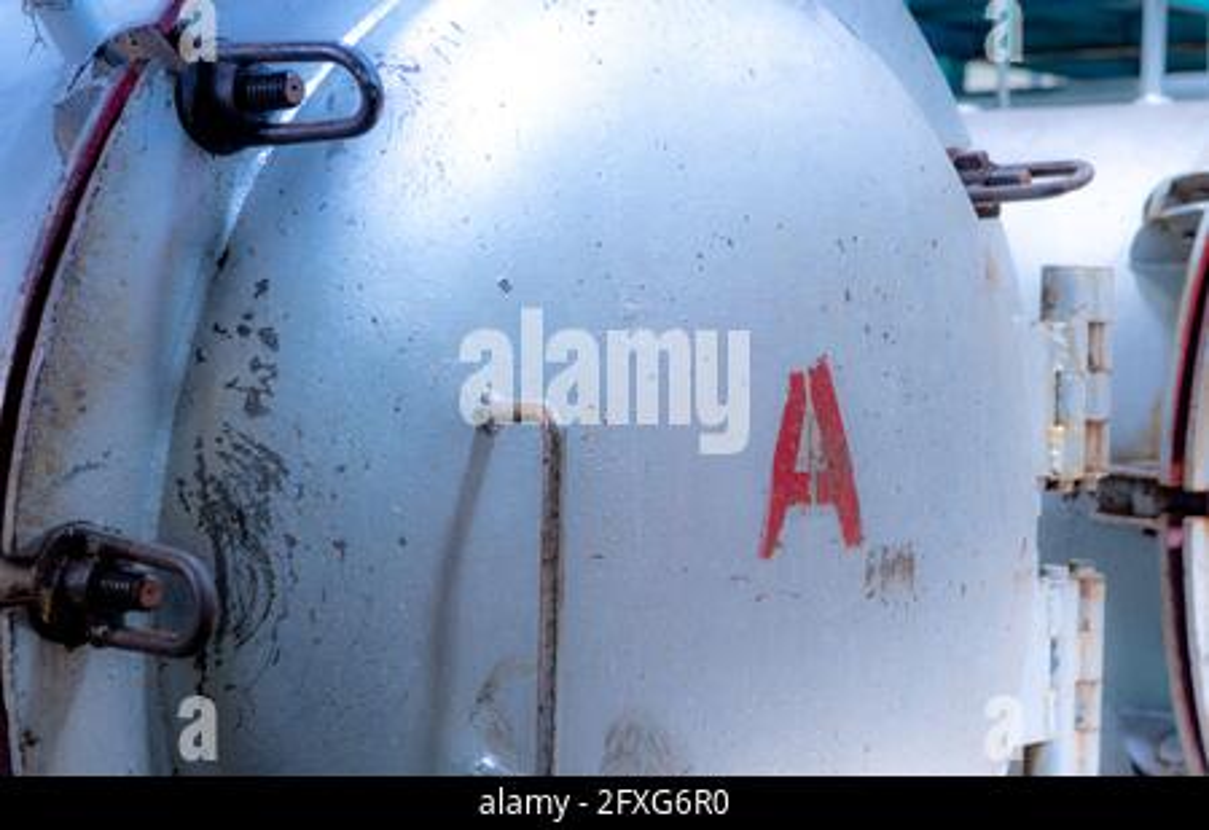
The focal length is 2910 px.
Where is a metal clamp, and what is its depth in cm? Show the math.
Pixel: (264, 92)
Opposite edges: (178, 103), (382, 87)
Size in the image = sqrt((382 - 178)^2 + (103 - 87)^2) = 205 px
Real size ≈ 13.7 cm
Distance from the camera = focal length * real size / size in the image = 2910 * 13.7 / 205 = 194.5 cm
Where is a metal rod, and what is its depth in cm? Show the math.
Pixel: (546, 565)
Opposite edges: (533, 404), (554, 772)
Size in the image = sqrt((554 - 533)^2 + (772 - 404)^2) = 369 px
Real size ≈ 25.5 cm
Distance from the camera = focal length * real size / size in the image = 2910 * 25.5 / 369 = 201.1 cm
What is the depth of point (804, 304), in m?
2.299
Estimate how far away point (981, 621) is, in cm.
257.8
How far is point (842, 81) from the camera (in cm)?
241.9
